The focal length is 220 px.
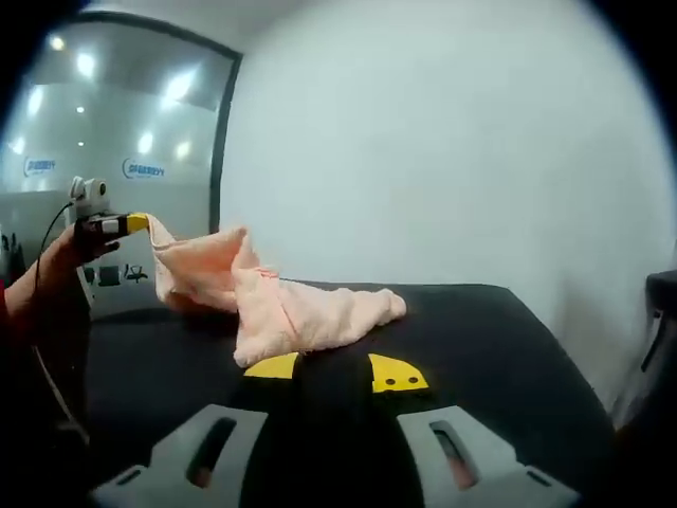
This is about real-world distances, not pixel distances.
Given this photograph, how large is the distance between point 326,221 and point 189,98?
111.8cm

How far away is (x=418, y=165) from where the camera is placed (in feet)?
1.91

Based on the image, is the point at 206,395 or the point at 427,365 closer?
the point at 206,395

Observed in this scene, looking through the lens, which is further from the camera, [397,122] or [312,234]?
[312,234]

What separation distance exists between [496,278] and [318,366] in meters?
0.53

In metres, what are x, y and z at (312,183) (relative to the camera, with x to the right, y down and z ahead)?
(-0.094, -0.259, 0.798)

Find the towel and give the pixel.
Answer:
(286,307)

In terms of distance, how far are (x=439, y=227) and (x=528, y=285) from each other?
309mm

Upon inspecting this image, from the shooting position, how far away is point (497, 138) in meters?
0.44

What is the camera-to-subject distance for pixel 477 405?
10.5 cm

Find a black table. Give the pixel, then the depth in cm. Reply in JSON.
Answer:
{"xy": [476, 339], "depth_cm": 21.1}

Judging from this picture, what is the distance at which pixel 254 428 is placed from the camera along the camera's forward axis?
5.0cm

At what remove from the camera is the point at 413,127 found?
576 mm

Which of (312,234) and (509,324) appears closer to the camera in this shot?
(509,324)

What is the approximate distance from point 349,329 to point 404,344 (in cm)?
6.5

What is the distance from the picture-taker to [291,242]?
2.870 ft

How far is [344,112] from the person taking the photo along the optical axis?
705mm

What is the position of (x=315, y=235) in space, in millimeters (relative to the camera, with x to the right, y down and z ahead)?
(-80, -65, 804)

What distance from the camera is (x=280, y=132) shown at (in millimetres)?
886
